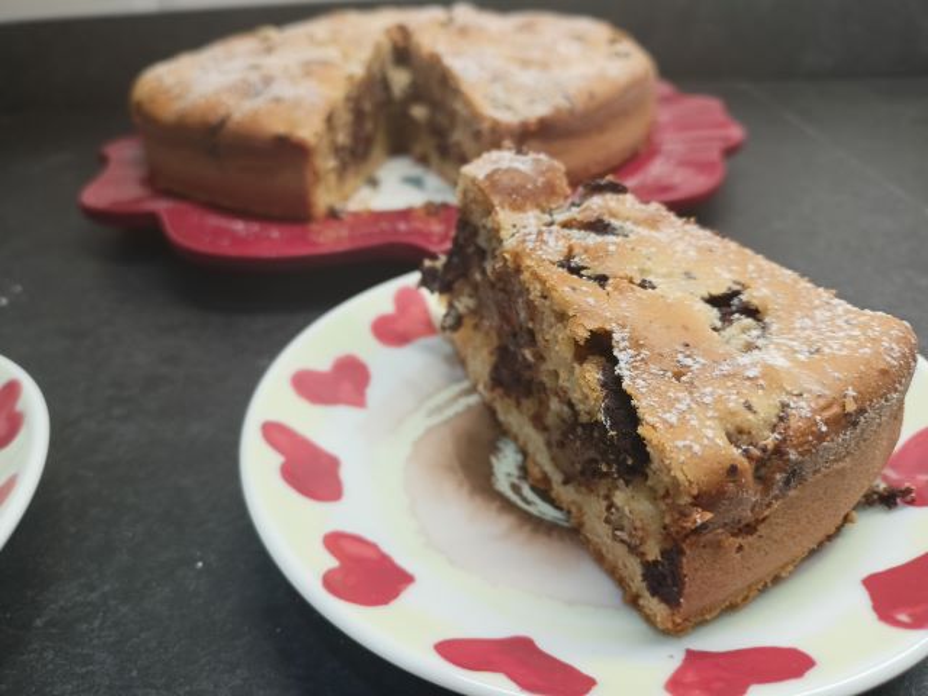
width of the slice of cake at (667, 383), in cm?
approximately 6.0 cm

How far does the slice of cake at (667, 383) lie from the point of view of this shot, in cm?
approximately 25.3 cm

